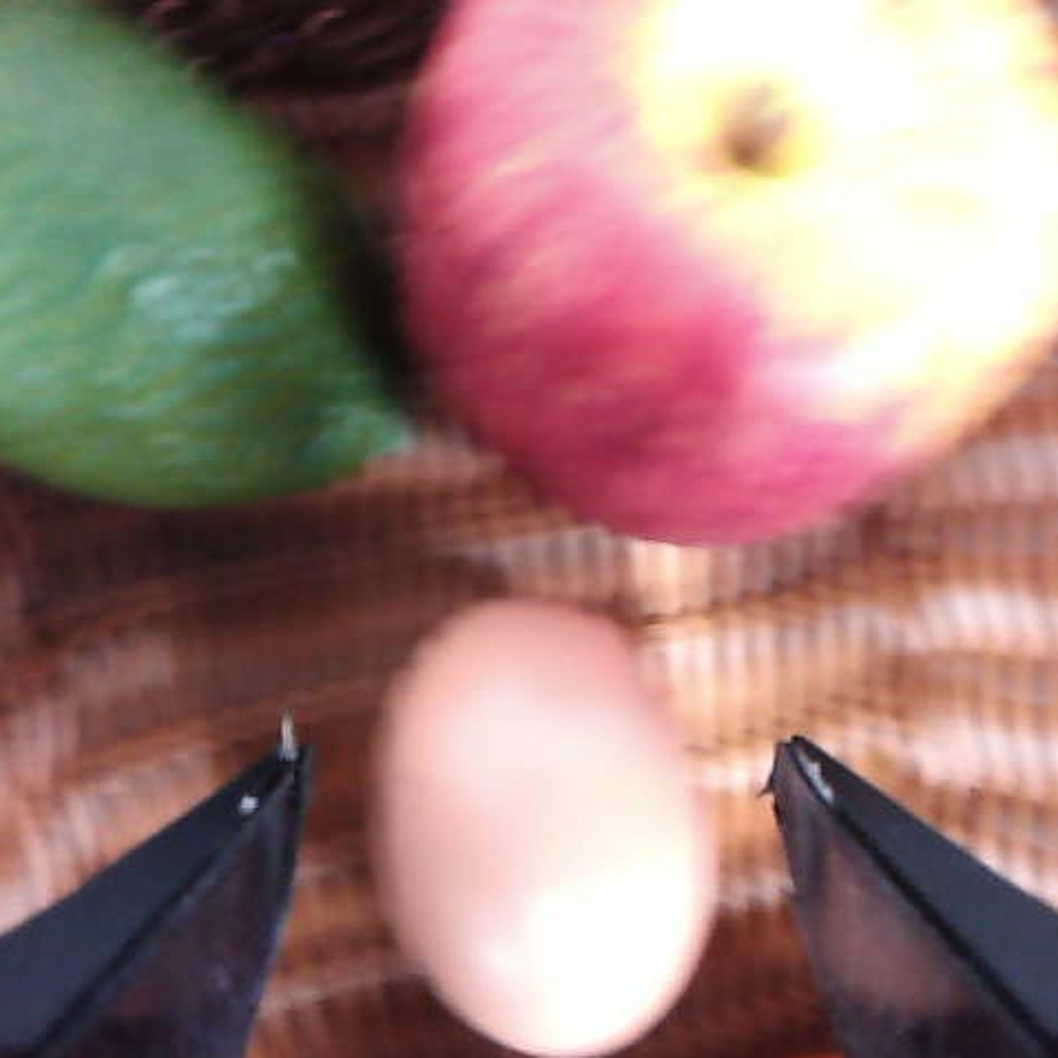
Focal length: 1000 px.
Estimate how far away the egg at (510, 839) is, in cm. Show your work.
Real size ≈ 4.3 cm
Edge pixels: (379, 883), (688, 780)
Size in the image = √((688 − 379)² + (883 − 780)²) = 326 px
Distance = focal length × real size / size in the image = 1000 × 4.3 / 326 = 13.2 cm
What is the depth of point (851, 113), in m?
0.090
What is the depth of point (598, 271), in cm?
8.7
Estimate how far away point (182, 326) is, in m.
0.105
